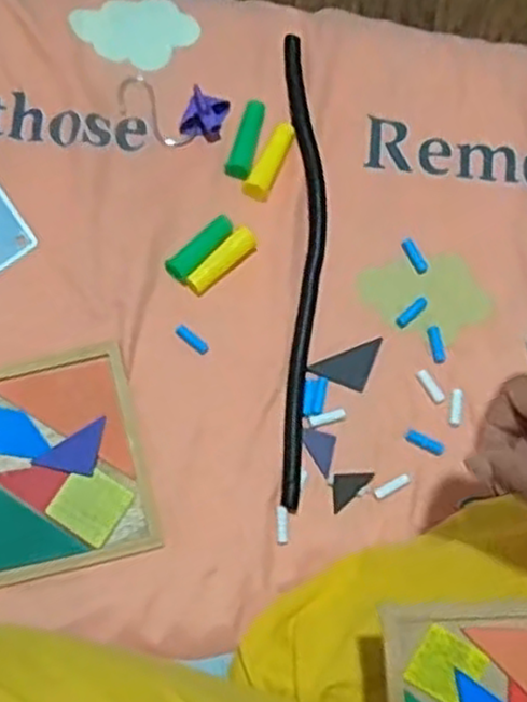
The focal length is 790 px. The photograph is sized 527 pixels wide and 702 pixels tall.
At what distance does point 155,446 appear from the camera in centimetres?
54.0

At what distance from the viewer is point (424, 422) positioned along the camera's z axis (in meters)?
0.577

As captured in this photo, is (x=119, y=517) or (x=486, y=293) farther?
(x=486, y=293)

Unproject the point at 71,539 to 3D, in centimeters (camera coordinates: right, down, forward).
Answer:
(-13.0, 12.8, 51.7)

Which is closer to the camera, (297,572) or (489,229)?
(297,572)

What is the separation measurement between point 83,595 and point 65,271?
231 millimetres

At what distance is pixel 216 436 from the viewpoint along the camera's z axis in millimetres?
546

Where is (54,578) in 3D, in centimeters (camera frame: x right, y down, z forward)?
(-14.1, 15.3, 51.2)

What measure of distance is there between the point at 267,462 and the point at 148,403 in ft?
0.301

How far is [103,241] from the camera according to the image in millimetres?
575

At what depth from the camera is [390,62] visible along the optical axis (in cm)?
63.4

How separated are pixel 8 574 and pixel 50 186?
27.9 centimetres

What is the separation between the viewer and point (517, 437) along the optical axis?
0.409 metres

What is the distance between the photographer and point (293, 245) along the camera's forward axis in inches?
23.23

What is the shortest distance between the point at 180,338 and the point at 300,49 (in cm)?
24.8

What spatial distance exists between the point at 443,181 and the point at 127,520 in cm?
34.2

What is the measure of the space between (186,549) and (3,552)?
0.407 feet

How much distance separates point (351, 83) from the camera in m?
0.624

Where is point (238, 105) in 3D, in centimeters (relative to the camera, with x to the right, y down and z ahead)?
(-2.2, -18.4, 61.0)

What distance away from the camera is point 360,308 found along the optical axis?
590mm

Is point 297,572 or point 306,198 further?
point 306,198
